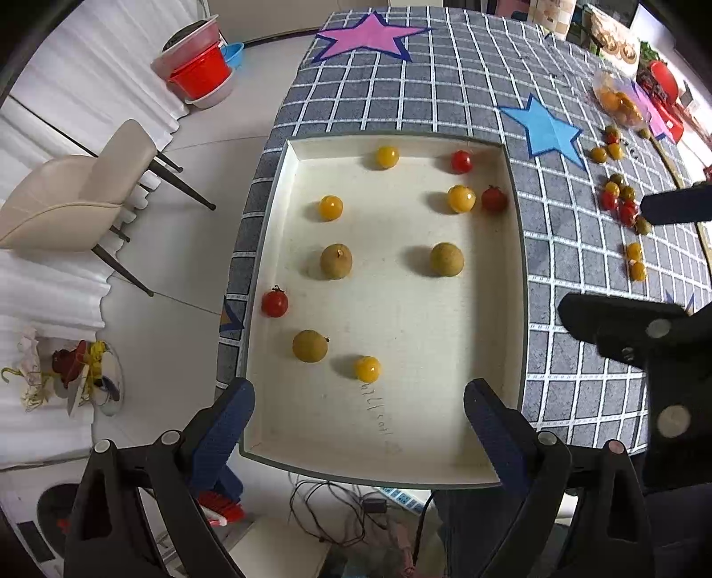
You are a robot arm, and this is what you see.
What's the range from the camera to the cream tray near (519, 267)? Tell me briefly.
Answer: It's 7.3 inches away.
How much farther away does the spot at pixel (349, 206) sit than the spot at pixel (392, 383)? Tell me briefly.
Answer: My estimate is 1.3 inches.
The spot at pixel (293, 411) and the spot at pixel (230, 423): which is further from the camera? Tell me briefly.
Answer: The spot at pixel (293, 411) is further.
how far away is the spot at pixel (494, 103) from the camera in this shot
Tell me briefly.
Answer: 9.5 inches.
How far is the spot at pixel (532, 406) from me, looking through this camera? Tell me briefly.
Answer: 7.4 inches.
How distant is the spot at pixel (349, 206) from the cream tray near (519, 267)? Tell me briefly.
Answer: I'd say 6.1 inches.
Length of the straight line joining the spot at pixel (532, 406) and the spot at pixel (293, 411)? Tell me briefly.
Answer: It's about 8.1 inches.
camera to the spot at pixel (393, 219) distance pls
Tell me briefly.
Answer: About 9.0 inches from the camera.
